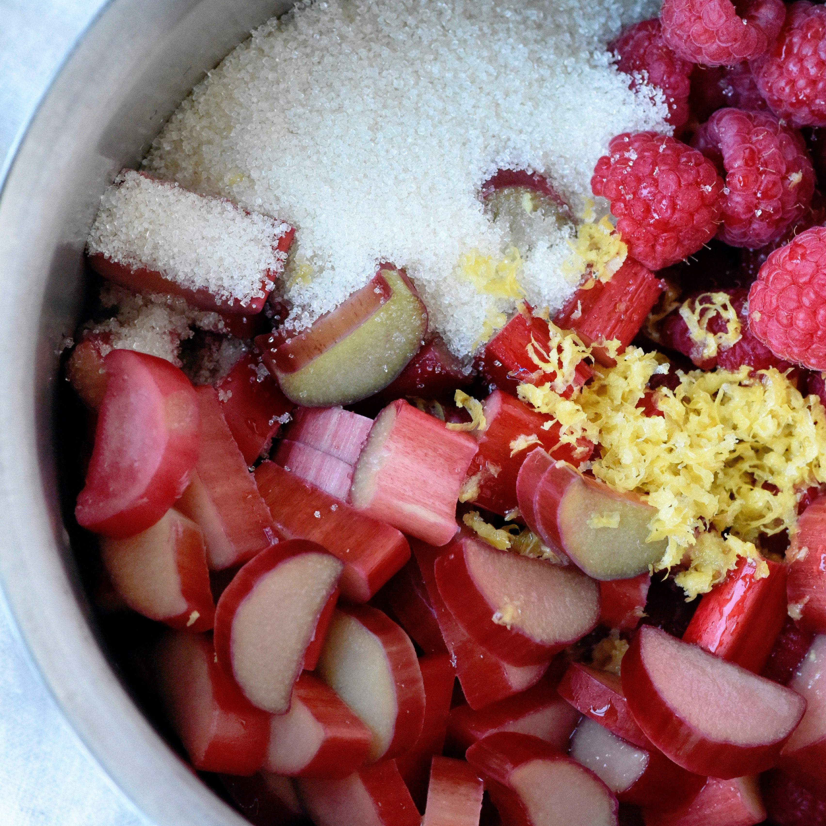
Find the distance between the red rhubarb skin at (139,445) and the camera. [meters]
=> It's 0.25 meters away.
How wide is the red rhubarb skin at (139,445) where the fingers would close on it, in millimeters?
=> 14 millimeters, roughly.
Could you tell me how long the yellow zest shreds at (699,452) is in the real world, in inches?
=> around 2 inches
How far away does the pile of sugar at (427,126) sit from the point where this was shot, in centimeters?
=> Around 28 centimeters.
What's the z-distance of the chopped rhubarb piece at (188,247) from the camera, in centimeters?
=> 26 centimeters or so.
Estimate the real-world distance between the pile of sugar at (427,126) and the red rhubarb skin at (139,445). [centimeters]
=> Best guess: 6 centimeters.
